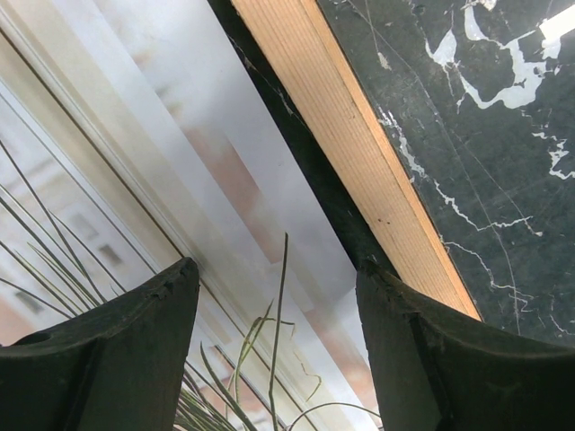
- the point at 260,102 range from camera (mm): 124
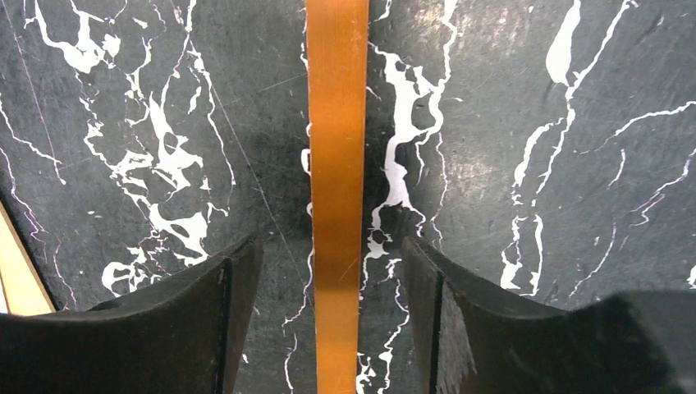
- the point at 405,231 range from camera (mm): 163
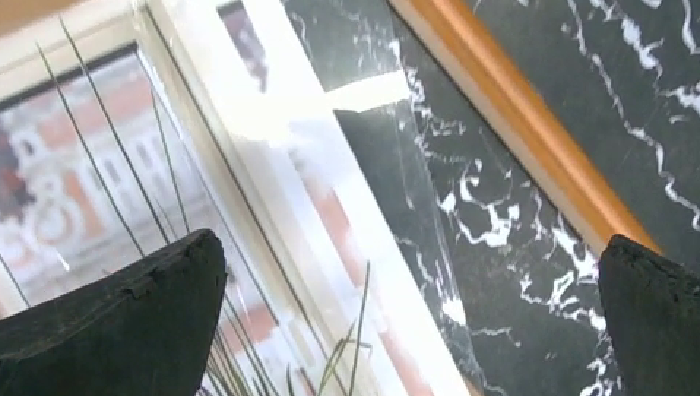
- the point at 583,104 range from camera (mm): 309
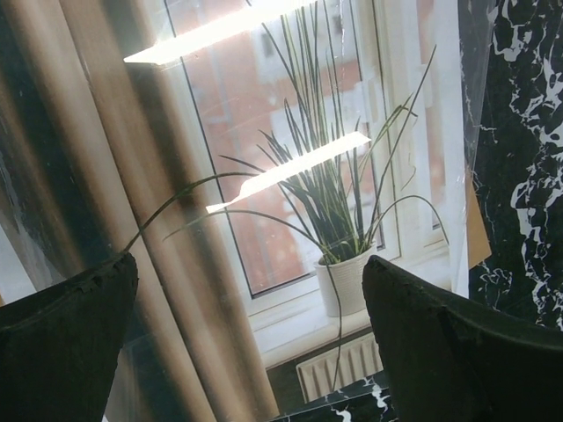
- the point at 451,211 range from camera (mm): 282
